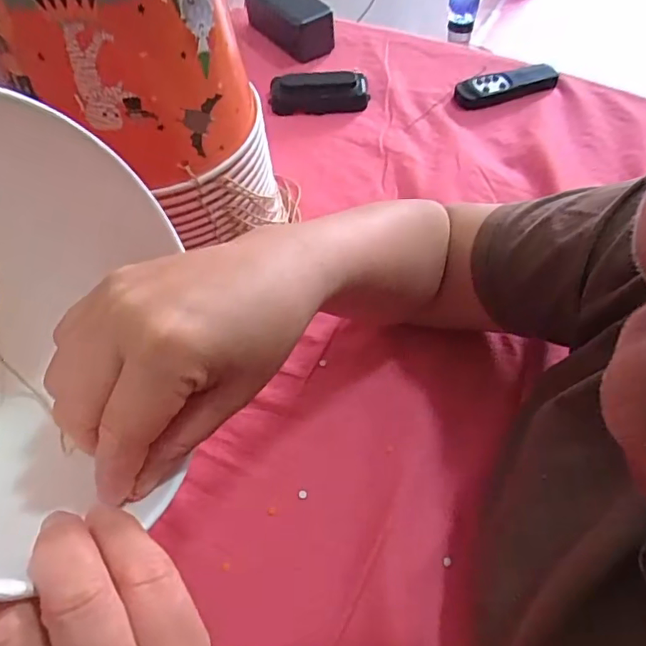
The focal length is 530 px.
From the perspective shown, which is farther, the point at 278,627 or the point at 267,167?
the point at 267,167

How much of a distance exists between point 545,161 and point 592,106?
0.406 ft

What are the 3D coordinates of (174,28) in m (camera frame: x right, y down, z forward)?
(-0.079, -0.157, 0.283)

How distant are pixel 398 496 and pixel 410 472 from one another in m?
0.02

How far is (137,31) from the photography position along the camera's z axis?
275mm

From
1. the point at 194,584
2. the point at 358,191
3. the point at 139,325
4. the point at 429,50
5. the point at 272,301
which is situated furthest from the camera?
the point at 429,50

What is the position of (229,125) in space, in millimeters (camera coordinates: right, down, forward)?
(-60, -128, 343)

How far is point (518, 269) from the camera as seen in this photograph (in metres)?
0.33

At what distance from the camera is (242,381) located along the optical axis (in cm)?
20.9

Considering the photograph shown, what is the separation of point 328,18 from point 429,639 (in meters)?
0.64

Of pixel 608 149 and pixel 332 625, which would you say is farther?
pixel 608 149

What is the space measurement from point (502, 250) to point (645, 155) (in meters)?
0.31

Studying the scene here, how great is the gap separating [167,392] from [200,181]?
198 mm

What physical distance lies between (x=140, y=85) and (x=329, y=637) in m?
0.33

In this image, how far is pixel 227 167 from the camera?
1.154 ft

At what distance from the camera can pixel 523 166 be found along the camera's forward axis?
522 millimetres

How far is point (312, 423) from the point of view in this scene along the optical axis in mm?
379

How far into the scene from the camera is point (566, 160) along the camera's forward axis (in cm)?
53.2

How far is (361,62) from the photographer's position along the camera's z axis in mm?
647

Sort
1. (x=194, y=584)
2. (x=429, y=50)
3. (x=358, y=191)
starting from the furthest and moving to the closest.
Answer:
(x=429, y=50) > (x=358, y=191) > (x=194, y=584)

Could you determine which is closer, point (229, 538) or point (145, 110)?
point (145, 110)

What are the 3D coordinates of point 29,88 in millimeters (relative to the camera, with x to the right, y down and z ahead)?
(-162, -130, 294)

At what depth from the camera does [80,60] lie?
27.6 centimetres
